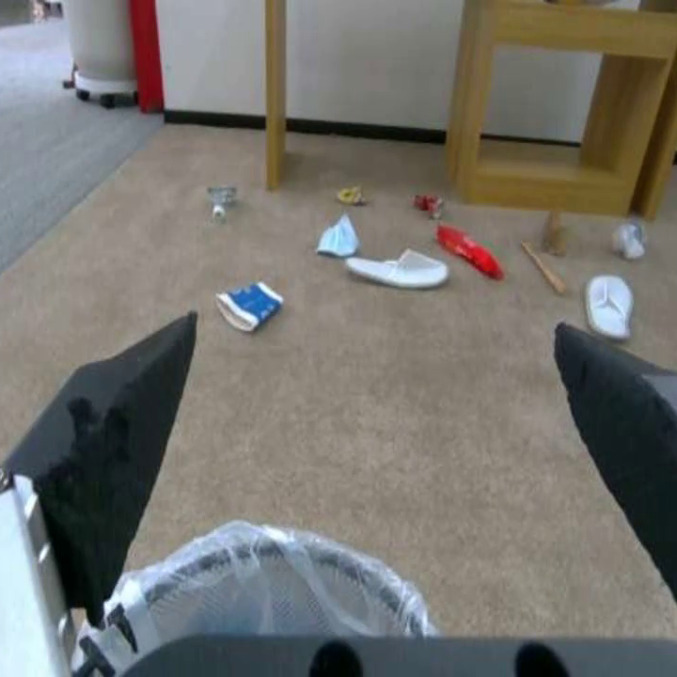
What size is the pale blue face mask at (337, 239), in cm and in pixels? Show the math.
Actual span ≈ 9.4 cm
Edges: (327, 228), (351, 255)
Apparent span = √((351 - 327)² + (255 - 228)²) = 36 px
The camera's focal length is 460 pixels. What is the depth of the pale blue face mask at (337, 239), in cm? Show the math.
Depth = focal length · actual span / apparent span = 460 · 9.4 / 36 = 120.1 cm
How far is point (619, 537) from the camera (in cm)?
65.3
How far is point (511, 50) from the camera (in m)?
1.97
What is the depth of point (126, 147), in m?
1.81
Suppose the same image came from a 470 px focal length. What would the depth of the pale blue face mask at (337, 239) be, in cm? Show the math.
Depth = focal length · actual span / apparent span = 470 · 9.4 / 36 = 122.7 cm
